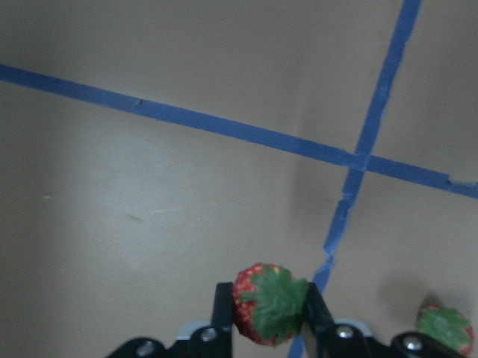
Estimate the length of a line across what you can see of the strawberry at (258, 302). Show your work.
True span ~ 2.8 cm
Edge pixels: (234, 299), (303, 310)
Span in pixels = sqrt((303 - 234)**2 + (310 - 299)**2) = 70 px
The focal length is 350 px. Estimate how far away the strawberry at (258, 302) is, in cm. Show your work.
Distance from the camera = focal length * true span / span in pixels = 350 * 2.8 / 70 = 14.0 cm
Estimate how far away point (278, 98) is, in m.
0.20
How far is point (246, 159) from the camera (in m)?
0.21
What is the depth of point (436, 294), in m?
0.22
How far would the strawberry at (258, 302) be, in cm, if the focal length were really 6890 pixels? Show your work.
Distance from the camera = focal length * true span / span in pixels = 6890 * 2.8 / 70 = 275.6 cm
